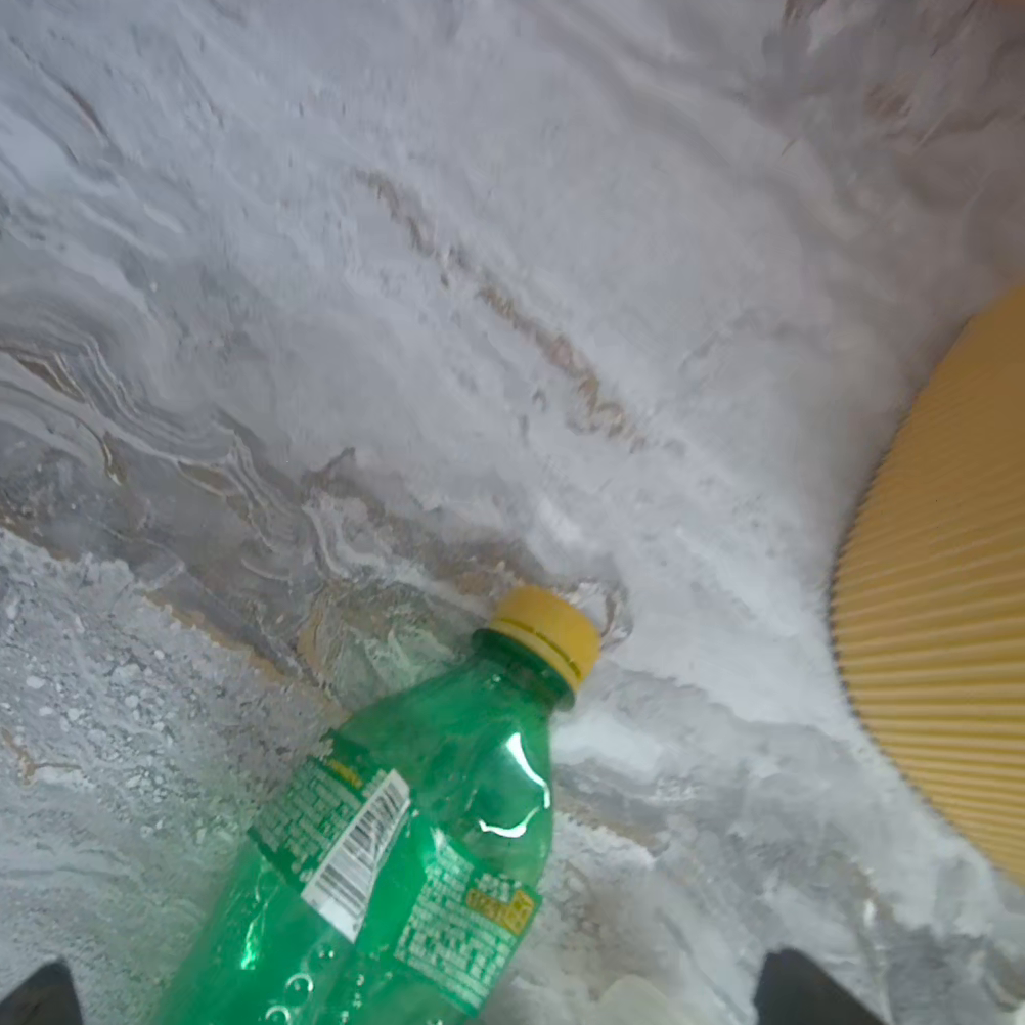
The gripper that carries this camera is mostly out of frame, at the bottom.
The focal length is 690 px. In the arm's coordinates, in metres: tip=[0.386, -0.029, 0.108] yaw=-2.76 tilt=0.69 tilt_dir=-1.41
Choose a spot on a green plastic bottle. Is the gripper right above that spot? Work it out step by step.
Green plastic bottle: pixel (366, 927)
Spot straight below the gripper: (364, 912)
Error right in the picture ~ 0.001 m
Error up in the picture ~ -0.005 m
Picture right, in the arm's axes = (cos(yaw), sin(yaw)) = (cos(-2.76), sin(-2.76)) = (-0.928, -0.372)
Picture up, in the arm's axes = (-sin(yaw), cos(yaw)) = (0.372, -0.928)
Move = error right * picture right + error up * picture up = 0.001 * (-0.928, -0.372) + (-0.005) * (0.372, -0.928) = (-0.003, 0.004) m
New position = tip + move = (0.386, -0.029) + (-0.003, 0.004) = (0.383, -0.025) m
Distance to move = sqrt((-0.003)**2 + 0.004**2) = 0.005 m
Lined up (within 0.02 m)? 0.005 < 0.02, so yes
